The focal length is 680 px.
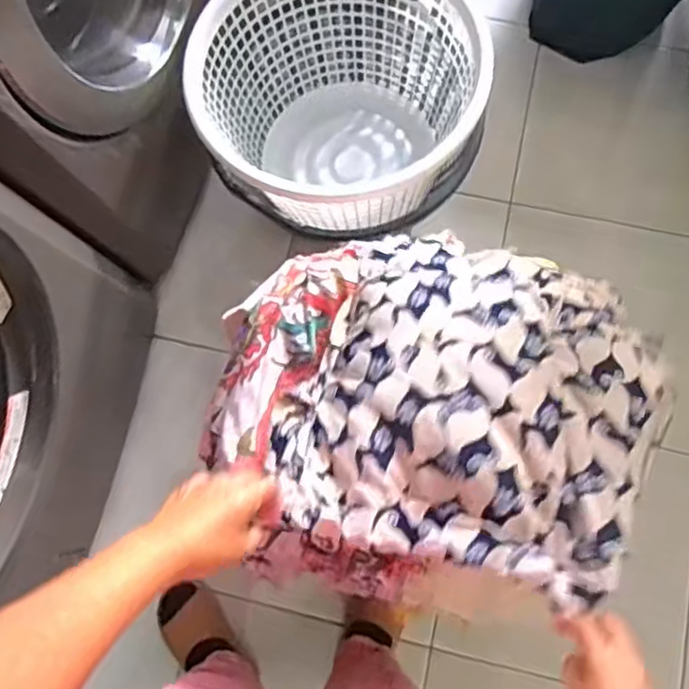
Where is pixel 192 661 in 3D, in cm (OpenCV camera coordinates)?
(-23.1, 48.0, 110.4)

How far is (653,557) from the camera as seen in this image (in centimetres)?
118.6

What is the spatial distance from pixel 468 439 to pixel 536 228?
70.6 centimetres

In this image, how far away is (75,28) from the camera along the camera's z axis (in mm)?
972

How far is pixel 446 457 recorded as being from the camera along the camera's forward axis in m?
0.670

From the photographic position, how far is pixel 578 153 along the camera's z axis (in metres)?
1.260

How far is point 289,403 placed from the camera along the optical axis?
762 millimetres

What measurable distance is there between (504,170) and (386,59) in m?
0.311

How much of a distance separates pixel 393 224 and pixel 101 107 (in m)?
0.450

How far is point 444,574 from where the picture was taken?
0.765m

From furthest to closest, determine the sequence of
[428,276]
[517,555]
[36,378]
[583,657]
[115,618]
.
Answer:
[36,378], [428,276], [517,555], [583,657], [115,618]

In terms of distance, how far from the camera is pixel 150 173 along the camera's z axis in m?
1.081

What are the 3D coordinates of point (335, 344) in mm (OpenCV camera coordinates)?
(-10, -2, 791)

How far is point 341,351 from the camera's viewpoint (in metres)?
0.766

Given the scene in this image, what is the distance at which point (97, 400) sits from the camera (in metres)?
1.079

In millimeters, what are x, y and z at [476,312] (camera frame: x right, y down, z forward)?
(143, -36, 736)

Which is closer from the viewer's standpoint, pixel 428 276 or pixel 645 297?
pixel 428 276

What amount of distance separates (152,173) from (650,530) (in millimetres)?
1029

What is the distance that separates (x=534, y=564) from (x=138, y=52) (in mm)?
880

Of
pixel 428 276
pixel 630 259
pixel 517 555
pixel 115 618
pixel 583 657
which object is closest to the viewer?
pixel 115 618

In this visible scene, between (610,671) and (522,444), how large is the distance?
0.684 feet

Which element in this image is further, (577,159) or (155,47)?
(577,159)

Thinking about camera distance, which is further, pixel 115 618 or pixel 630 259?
pixel 630 259
